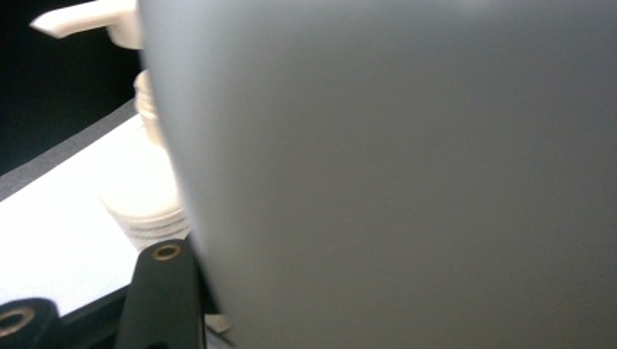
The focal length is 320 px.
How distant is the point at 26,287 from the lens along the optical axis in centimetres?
29.0

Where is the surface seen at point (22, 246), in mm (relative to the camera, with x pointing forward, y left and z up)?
(318, 289, -73)

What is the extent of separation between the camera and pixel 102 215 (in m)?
0.344

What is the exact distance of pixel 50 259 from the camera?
1.014ft

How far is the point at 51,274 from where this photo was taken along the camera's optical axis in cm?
29.8

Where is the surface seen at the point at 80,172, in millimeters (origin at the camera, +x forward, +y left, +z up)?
(387, 280, 2)

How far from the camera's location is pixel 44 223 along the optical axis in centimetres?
33.7

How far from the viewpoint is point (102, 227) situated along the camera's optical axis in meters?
0.335

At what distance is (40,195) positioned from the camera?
1.185 ft

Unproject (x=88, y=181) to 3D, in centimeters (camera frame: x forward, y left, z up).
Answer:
(37.7, 26.4, -0.8)

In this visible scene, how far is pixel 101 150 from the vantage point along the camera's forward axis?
414 millimetres

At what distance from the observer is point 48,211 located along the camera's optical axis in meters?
0.346
